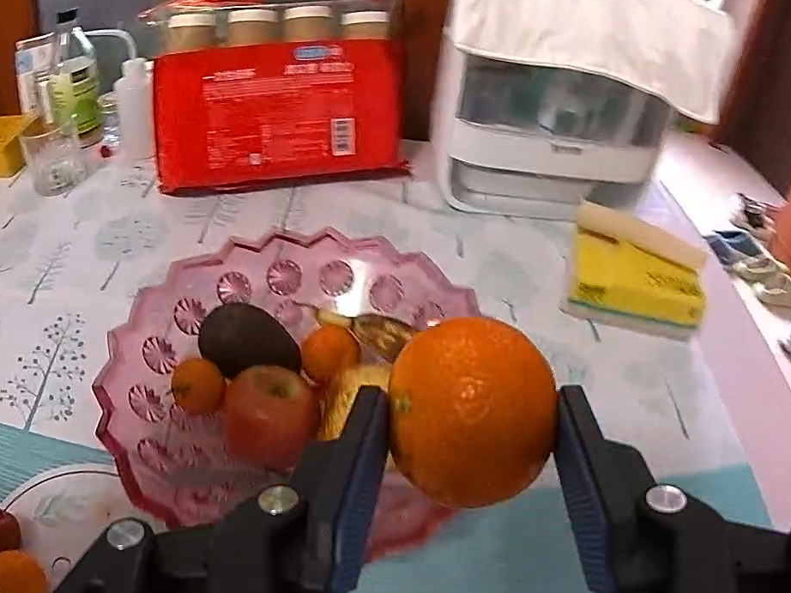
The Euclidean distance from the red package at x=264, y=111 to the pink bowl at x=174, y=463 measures 38.4 cm.
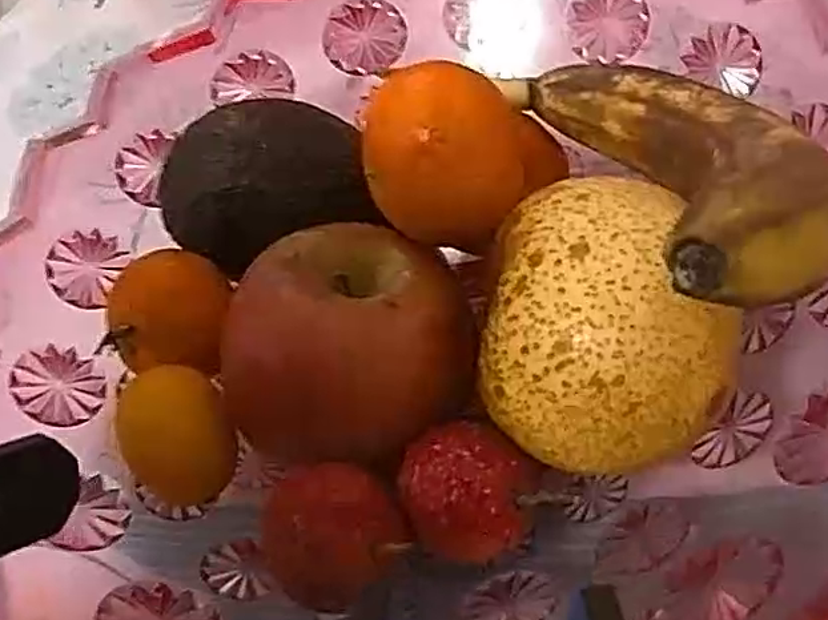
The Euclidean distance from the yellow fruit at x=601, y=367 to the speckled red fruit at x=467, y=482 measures 4.0 cm.
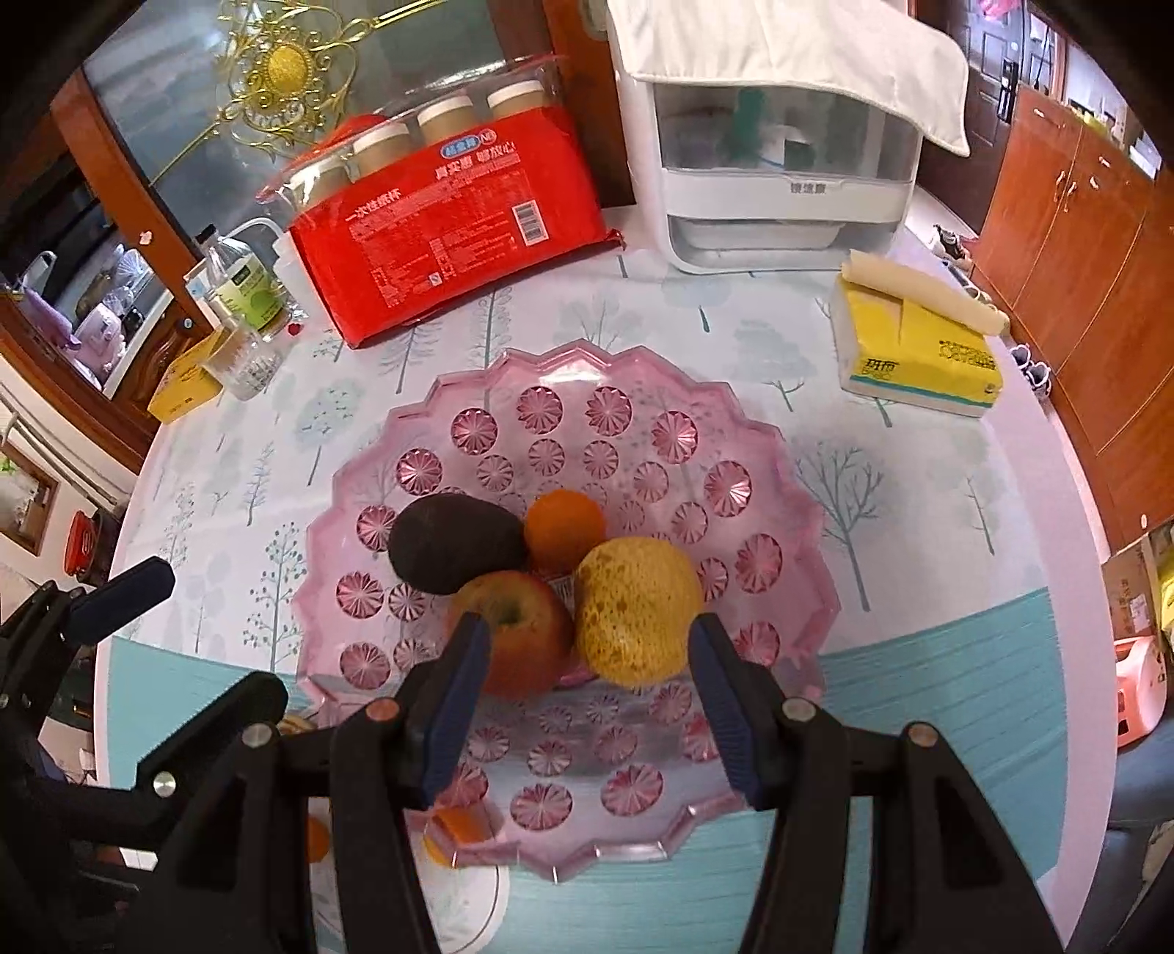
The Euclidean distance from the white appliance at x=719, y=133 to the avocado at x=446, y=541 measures 34.3 cm.
